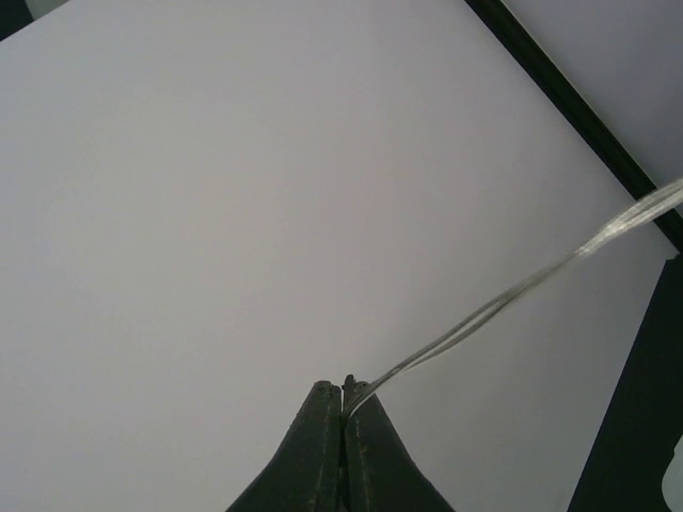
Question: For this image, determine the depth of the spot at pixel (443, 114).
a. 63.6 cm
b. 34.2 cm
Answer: a

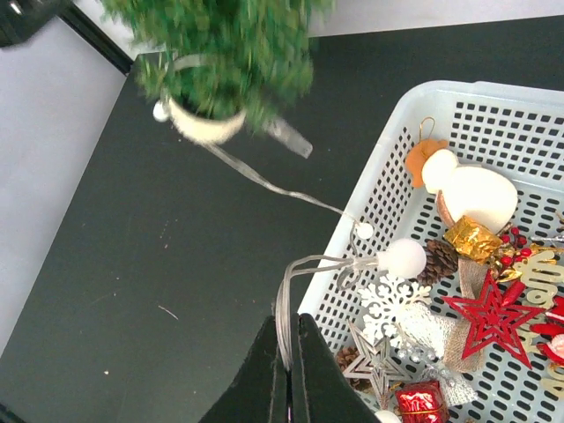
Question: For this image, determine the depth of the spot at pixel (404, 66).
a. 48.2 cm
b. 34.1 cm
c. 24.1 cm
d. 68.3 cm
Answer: a

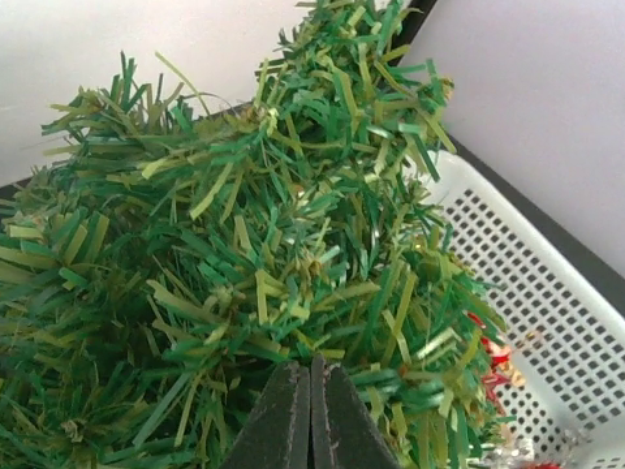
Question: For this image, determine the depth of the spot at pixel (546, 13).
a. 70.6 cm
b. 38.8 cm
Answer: a

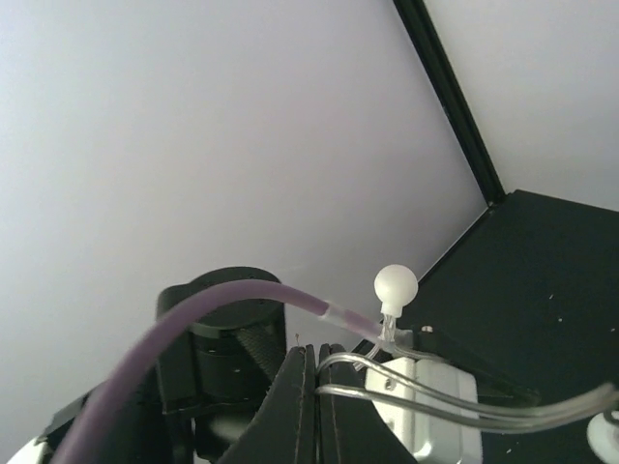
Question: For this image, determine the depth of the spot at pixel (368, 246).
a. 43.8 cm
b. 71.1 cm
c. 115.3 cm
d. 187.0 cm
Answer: b

